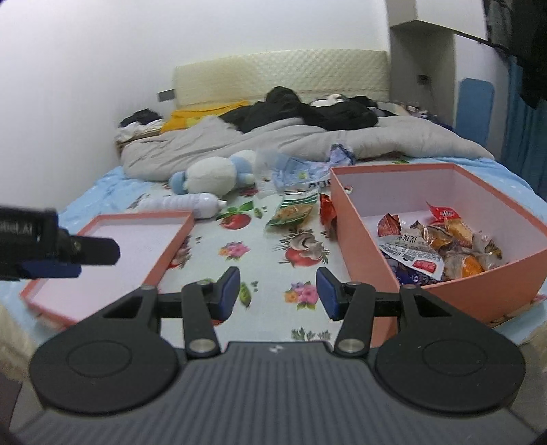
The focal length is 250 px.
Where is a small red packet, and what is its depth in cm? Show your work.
Location: (325, 208)
Opposite edges: (328, 195), (328, 237)
Span in pixels = 237 − 195 = 42 px
Real span ≈ 8.8 cm
Depth = focal length × real span / span in pixels = 250 × 8.8 / 42 = 52.4 cm
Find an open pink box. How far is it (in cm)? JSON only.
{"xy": [362, 247], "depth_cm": 30.0}
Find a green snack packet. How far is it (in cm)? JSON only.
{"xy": [293, 208], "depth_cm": 55.2}
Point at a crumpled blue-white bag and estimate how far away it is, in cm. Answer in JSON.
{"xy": [297, 170], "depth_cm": 72.4}
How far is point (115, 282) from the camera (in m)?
0.396
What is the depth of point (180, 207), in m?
0.568
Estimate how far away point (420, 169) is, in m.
0.488
